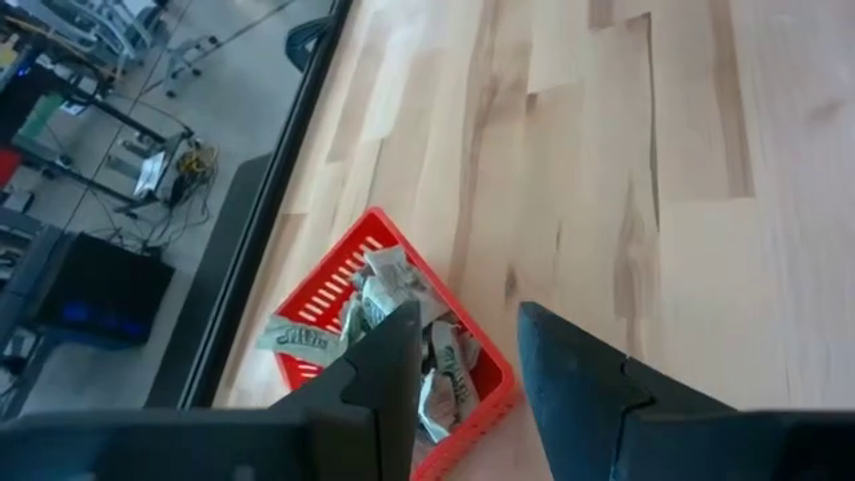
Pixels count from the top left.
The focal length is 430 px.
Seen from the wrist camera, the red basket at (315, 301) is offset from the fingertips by 90 mm left.
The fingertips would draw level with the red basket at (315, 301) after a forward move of 170 mm.
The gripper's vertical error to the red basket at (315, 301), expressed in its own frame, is 83 mm down.
